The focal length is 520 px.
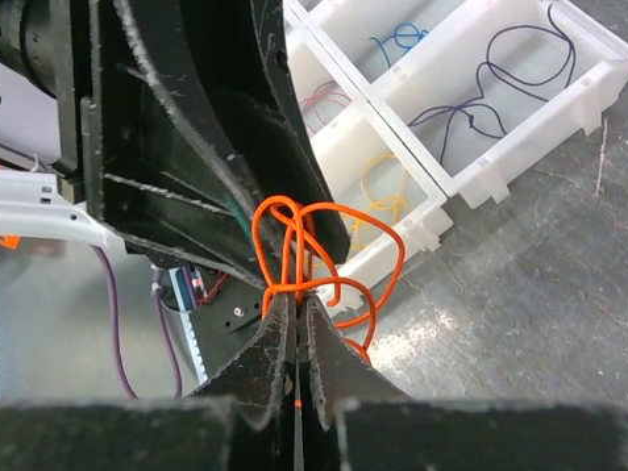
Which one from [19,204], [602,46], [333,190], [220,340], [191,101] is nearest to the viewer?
[191,101]

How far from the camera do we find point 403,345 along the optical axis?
46.0cm

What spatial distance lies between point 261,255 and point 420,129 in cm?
36.8

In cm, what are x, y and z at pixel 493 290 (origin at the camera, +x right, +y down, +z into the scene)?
(15.1, 4.6, 43.6)

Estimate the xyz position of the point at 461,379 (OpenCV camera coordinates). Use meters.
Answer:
(0.123, 0.120, 0.428)

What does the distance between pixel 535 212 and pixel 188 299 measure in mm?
376

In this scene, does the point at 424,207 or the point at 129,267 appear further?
the point at 129,267

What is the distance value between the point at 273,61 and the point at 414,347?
0.325 meters

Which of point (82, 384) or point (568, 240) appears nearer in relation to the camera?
point (568, 240)

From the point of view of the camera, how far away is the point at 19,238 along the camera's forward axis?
0.781m

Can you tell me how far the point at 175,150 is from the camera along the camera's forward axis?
176mm

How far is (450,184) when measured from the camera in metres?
0.396

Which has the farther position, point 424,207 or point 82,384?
point 82,384

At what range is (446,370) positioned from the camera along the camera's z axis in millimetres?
436

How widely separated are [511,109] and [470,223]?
0.109m

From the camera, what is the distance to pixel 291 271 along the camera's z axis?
16.3 cm

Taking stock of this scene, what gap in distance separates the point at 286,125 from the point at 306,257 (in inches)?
2.20

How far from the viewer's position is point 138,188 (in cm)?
18.7

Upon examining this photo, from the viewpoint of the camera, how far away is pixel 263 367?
91mm

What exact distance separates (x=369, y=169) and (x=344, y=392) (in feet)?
1.446

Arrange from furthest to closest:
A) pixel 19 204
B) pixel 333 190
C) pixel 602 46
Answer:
pixel 333 190, pixel 19 204, pixel 602 46

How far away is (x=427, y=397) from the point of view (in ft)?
0.250

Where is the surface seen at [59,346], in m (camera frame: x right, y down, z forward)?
(-0.340, 0.149, 0.677)
